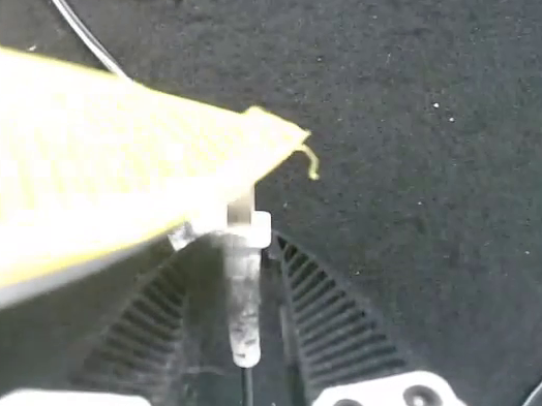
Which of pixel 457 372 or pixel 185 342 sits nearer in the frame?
pixel 185 342

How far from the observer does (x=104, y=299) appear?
0.166m

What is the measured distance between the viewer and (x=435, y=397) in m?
0.074

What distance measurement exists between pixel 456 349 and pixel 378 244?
5.3cm

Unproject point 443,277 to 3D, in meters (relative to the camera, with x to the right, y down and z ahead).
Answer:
(0.070, 0.030, 0.191)

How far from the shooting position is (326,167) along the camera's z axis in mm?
184

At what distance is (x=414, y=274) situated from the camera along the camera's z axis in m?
0.189

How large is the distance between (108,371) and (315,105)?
0.133 meters

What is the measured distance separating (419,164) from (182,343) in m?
0.136

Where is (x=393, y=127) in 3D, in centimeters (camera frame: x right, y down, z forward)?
(5.0, -3.1, 19.1)

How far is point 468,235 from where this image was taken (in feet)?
0.639

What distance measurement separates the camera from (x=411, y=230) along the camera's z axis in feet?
0.624

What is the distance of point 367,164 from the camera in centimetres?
18.8

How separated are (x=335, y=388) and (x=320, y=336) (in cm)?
1.4

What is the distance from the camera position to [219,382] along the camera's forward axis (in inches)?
6.76

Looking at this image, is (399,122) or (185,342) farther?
(399,122)

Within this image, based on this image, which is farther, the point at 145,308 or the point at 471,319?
the point at 471,319

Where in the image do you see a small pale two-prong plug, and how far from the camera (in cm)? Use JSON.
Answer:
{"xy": [245, 307], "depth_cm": 11.5}
